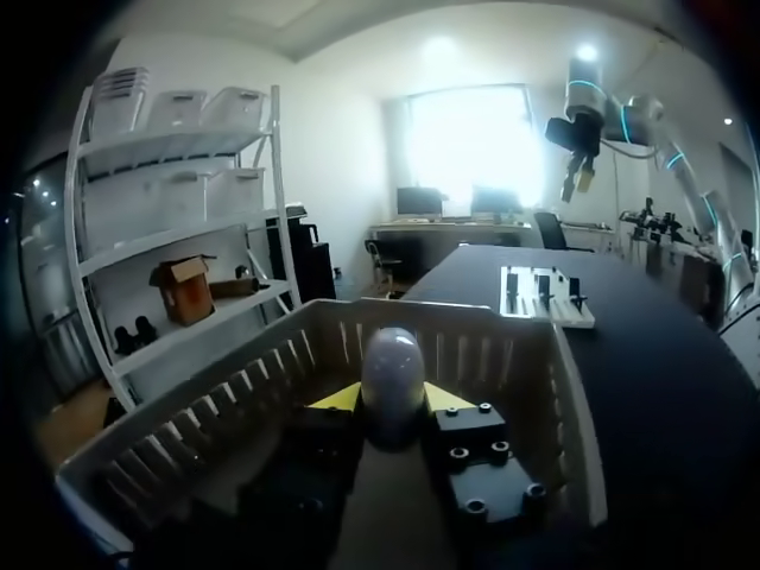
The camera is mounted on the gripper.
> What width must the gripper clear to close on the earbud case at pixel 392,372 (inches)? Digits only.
1.0
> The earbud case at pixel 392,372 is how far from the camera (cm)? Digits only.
9.1
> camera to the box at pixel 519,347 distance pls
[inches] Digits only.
7.3
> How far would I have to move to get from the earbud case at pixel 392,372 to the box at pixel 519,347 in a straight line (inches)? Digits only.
5.6
